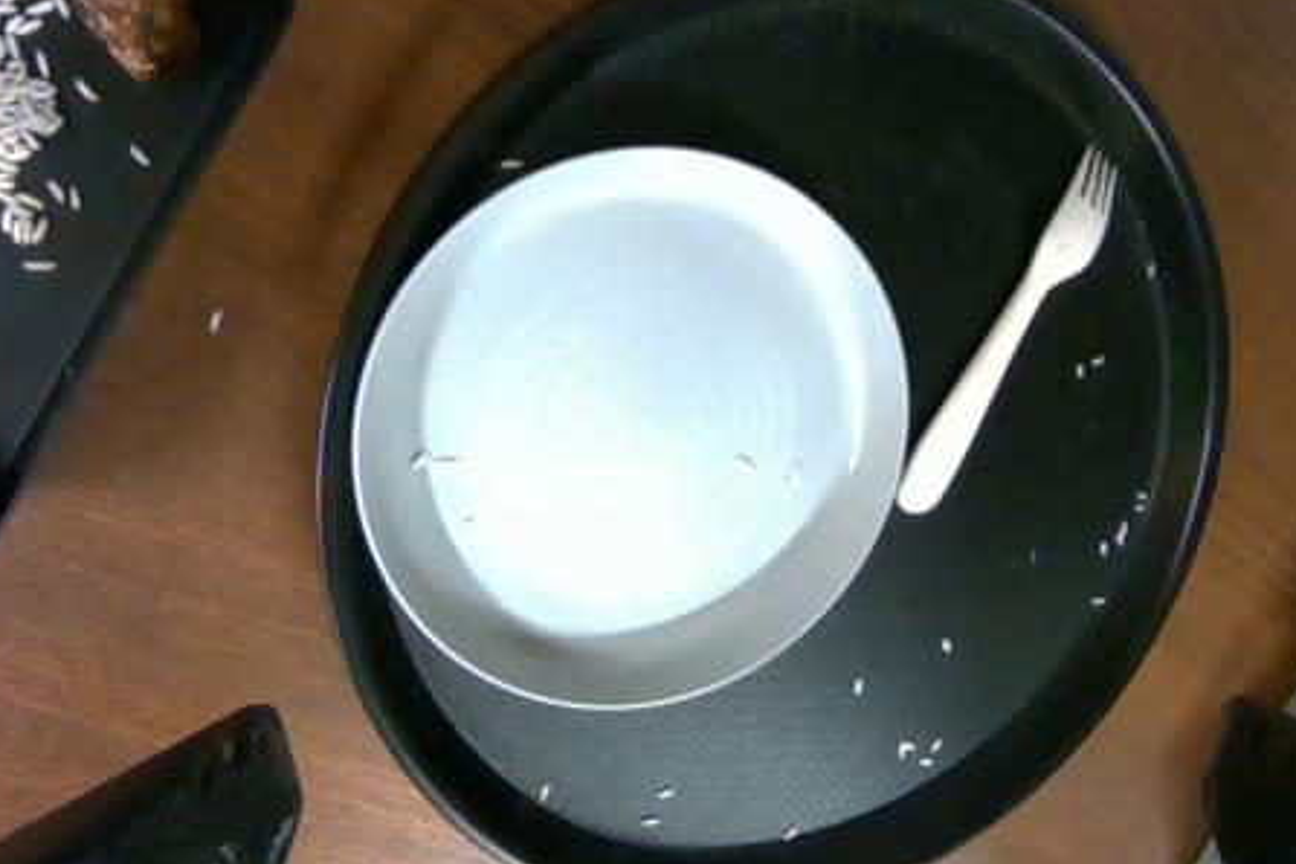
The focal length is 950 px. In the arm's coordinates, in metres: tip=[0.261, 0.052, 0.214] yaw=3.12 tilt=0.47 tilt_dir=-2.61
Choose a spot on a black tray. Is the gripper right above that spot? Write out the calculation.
Black tray: pixel (850, 59)
Spot straight below the gripper: (478, 384)
Offset right in the picture ≈ 0.130 m
Offset up in the picture ≈ 0.106 m
Picture right, in the arm's axes = (cos(yaw), sin(yaw)) = (cos(3.12), sin(3.12)) = (-1.000, 0.022)
Picture up, in the arm's axes = (-sin(yaw), cos(yaw)) = (-0.022, -1.000)
Move = offset right * picture right + offset up * picture up = 0.130 * (-1.000, 0.022) + 0.106 * (-0.022, -1.000) = (-0.132, -0.103) m
Target = tip + move = (0.261, 0.052) + (-0.132, -0.103) = (0.129, -0.051) m
Length of the move = sqrt((-0.132)^2 + (-0.103)^2) = 0.167 m
Lined up (within 0.02 m)? 0.167 >= 0.02, so no
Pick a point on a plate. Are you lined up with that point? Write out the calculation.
Plate: pixel (630, 421)
Spot straight below the gripper: (478, 384)
Offset right in the picture ≈ 0.049 m
Offset up in the picture ≈ -0.016 m
Picture right, in the arm's axes = (cos(yaw), sin(yaw)) = (cos(3.12), sin(3.12)) = (-1.000, 0.022)
Picture up, in the arm's axes = (-sin(yaw), cos(yaw)) = (-0.022, -1.000)
Move = offset right * picture right + offset up * picture up = 0.049 * (-1.000, 0.022) + (-0.016) * (-0.022, -1.000) = (-0.049, 0.017) m
Target = tip + move = (0.261, 0.052) + (-0.049, 0.017) = (0.212, 0.069) m
Length of the move = sqrt((-0.049)^2 + 0.017^2) = 0.052 m
Lined up (within 0.02 m)? 0.052 >= 0.02, so no
